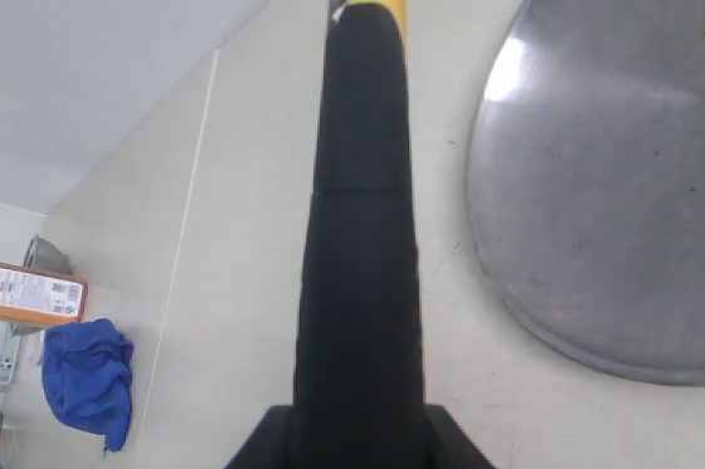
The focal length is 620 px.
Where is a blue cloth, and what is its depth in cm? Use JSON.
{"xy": [87, 355], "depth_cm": 74.5}
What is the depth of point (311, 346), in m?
0.094
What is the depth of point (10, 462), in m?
1.386
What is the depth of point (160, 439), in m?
0.614
